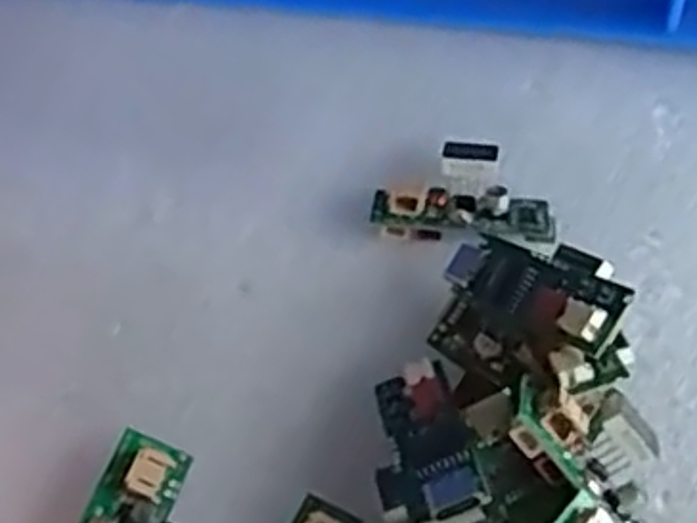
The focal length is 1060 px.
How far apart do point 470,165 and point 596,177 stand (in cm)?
2.9

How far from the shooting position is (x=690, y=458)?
20.3 centimetres

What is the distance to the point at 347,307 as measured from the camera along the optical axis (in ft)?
0.73

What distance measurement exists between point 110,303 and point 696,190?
128 mm

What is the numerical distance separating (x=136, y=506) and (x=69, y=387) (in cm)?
3.2

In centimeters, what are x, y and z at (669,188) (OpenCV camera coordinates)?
(7.0, -1.6, 23.1)

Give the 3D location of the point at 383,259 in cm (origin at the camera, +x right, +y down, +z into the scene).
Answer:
(0.8, -0.1, 22.6)

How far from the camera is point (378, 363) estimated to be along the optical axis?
0.712 feet

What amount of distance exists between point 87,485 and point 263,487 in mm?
34

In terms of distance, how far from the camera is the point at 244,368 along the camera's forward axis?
0.718 feet

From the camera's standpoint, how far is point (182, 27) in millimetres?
258

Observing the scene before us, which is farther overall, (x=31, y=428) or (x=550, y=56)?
(x=550, y=56)

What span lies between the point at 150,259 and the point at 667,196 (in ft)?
0.37

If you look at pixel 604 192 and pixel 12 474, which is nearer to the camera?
pixel 12 474

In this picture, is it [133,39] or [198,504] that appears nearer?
[198,504]

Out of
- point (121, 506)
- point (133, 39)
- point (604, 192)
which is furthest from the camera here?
point (133, 39)

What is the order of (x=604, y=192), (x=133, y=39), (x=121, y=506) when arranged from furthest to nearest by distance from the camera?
(x=133, y=39)
(x=604, y=192)
(x=121, y=506)

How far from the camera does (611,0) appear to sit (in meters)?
0.24

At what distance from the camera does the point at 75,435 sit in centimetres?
21.3

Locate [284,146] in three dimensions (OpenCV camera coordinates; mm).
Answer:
(-14, -26, 240)

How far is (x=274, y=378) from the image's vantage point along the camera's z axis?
8.57 inches

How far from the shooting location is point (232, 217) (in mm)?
232
